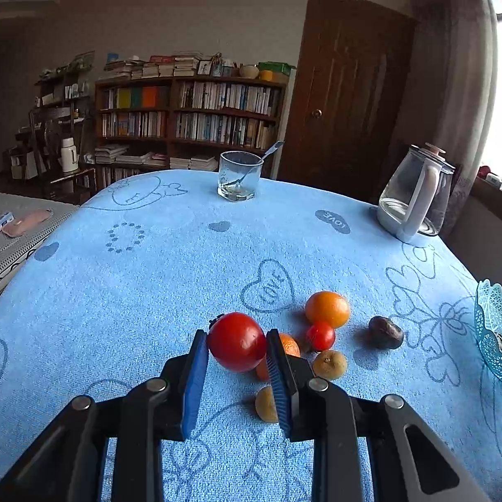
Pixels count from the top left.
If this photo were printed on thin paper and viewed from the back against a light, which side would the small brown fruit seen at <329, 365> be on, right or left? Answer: left
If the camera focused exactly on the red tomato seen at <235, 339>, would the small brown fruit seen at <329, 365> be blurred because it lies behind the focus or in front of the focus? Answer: behind the focus
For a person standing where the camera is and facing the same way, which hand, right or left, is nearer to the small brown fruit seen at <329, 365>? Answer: right
